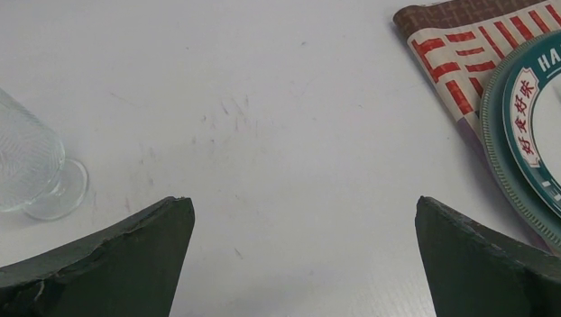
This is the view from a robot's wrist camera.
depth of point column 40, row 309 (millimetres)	70
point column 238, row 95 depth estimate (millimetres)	350
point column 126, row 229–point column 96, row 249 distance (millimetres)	16
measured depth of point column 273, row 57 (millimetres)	364
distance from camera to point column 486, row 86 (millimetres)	295
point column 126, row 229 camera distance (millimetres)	110
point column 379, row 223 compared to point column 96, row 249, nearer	point column 96, row 249
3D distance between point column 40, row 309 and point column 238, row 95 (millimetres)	292
